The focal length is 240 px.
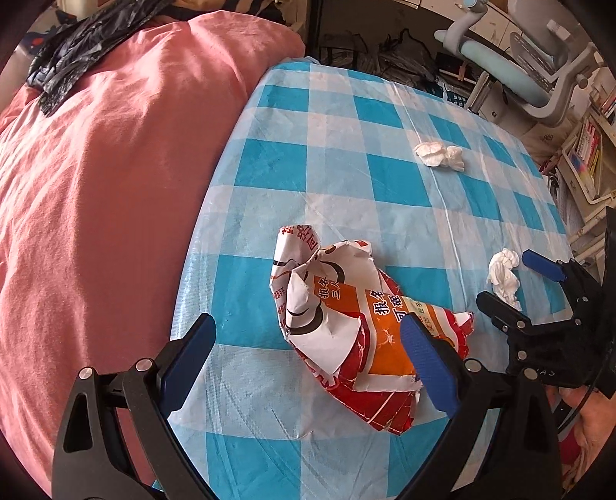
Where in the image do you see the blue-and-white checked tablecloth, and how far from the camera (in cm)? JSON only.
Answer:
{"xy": [347, 154], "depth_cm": 20.0}

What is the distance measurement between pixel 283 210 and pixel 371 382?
12.6cm

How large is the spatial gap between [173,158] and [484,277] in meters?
0.28

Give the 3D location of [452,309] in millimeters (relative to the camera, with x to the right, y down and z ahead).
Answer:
(107, 44, 147)

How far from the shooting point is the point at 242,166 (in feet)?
0.59

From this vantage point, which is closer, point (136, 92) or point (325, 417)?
point (325, 417)

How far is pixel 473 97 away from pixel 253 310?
1319 millimetres

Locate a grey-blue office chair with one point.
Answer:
(520,66)

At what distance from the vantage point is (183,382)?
7.2 centimetres

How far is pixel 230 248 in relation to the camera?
150 millimetres

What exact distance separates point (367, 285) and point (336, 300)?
0.03 m

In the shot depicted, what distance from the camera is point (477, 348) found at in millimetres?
135

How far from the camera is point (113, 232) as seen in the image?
121mm

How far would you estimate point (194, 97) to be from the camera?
7.22 inches

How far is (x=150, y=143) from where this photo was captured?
150 mm

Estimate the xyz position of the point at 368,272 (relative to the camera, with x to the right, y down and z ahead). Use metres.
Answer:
(0.039, 0.014, 0.147)

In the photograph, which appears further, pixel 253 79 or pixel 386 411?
pixel 253 79

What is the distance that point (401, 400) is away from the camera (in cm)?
10.7

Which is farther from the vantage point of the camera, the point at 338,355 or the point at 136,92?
the point at 136,92

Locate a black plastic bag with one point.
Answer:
(77,50)

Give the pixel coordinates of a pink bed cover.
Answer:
(97, 193)
